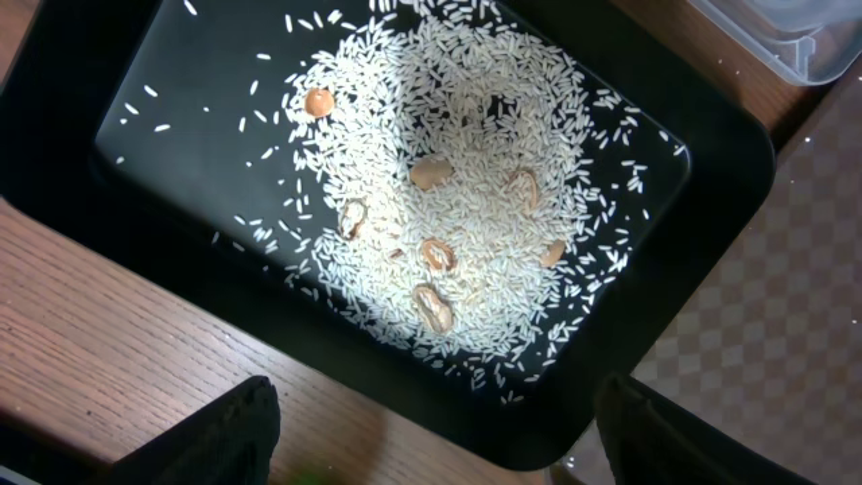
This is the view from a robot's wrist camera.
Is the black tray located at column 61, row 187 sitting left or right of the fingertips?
Left.
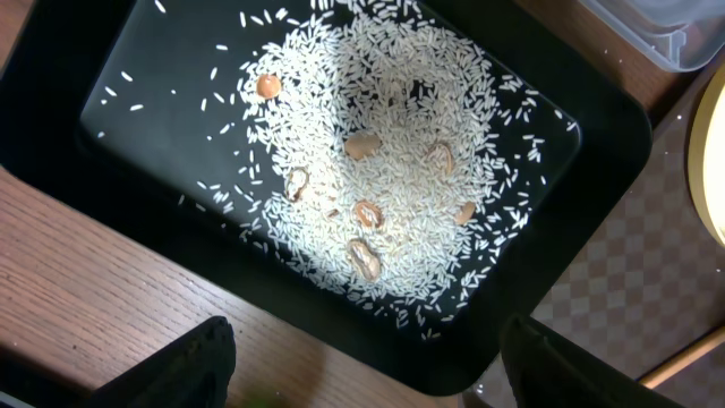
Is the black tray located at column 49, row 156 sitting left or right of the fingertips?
Left.
